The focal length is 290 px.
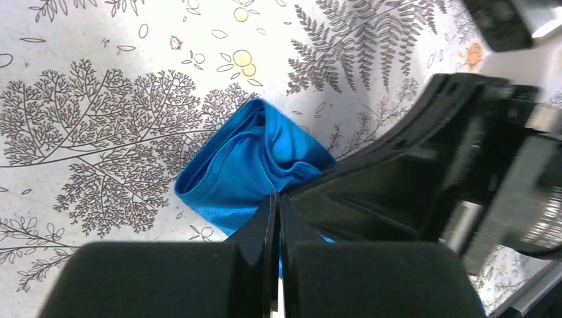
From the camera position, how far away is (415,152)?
0.432ft

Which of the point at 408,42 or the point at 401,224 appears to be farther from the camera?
the point at 408,42

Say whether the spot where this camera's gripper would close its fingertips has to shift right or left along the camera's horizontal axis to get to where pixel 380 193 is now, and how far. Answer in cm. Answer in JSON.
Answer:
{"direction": "right", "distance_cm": 5.4}

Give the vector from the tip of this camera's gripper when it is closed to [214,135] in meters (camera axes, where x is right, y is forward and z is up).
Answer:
(-0.036, 0.010, 0.034)

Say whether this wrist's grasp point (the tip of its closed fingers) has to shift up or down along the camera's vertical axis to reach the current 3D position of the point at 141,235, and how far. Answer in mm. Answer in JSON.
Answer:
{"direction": "down", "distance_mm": 22}

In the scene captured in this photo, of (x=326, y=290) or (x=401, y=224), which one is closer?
(x=326, y=290)

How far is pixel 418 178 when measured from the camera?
14.3cm

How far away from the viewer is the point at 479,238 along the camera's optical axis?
12.2 centimetres

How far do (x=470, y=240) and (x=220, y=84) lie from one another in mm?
147

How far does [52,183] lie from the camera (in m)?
0.136

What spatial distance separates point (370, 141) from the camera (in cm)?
21.3

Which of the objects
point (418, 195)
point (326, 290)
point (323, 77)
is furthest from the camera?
point (323, 77)

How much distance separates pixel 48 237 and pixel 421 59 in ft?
0.881

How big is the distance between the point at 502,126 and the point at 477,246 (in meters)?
0.053

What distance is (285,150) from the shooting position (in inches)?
6.46

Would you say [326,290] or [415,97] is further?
[415,97]

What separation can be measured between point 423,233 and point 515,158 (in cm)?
5.0

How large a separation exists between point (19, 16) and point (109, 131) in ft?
0.193

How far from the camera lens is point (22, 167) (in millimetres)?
131

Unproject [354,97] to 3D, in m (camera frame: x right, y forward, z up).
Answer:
(0.051, 0.202, 0.046)

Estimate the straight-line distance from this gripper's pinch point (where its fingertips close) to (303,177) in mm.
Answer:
24

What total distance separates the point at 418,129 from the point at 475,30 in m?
0.180

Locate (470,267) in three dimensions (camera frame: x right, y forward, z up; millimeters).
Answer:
(85, 126, -47)

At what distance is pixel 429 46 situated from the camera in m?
0.225

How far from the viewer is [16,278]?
0.136m

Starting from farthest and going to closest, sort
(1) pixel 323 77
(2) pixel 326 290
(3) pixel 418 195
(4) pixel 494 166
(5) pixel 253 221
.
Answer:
(1) pixel 323 77, (3) pixel 418 195, (4) pixel 494 166, (5) pixel 253 221, (2) pixel 326 290

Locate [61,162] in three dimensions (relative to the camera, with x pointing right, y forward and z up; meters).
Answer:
(-0.107, 0.137, 0.000)
